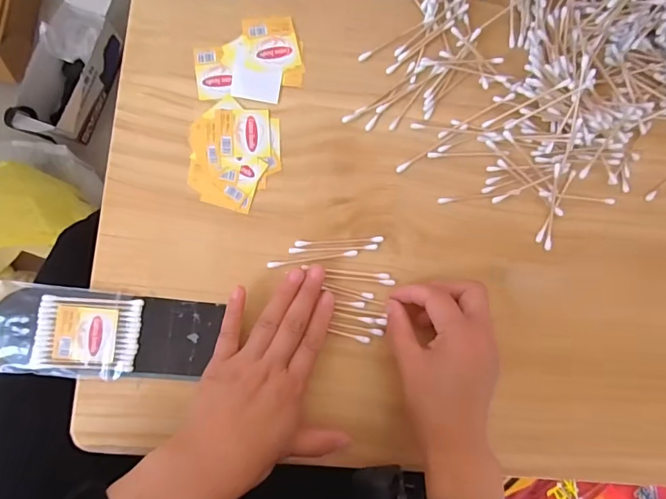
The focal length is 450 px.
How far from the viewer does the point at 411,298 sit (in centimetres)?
34.0

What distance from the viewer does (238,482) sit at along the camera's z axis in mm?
279

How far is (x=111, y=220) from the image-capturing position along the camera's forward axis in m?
0.35

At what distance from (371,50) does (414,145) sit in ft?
0.29

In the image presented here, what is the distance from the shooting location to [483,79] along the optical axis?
0.37m

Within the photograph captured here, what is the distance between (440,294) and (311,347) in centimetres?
10.4

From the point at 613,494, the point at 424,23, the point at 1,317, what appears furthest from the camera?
the point at 613,494

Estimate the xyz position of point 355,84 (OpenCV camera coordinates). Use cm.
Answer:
(1.9, -13.8, 37.2)

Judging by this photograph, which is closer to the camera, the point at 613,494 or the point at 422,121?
the point at 422,121

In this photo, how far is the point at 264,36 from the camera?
14.39 inches

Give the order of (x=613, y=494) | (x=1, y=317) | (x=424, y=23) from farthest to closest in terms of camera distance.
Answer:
(x=613, y=494) > (x=424, y=23) > (x=1, y=317)

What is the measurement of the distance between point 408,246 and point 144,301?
0.21 m

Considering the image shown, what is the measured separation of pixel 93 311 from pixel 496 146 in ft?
1.13

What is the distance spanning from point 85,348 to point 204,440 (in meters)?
0.13

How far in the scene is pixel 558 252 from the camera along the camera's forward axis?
380 millimetres

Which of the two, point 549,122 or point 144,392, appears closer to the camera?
point 144,392

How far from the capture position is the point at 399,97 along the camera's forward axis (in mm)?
373

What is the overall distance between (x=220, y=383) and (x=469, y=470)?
0.576ft

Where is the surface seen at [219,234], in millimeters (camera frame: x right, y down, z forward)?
(-89, -12, 351)

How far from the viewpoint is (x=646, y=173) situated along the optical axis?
1.290ft

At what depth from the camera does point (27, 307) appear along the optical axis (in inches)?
13.05

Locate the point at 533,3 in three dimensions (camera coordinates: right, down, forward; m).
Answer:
(0.170, -0.208, 0.376)
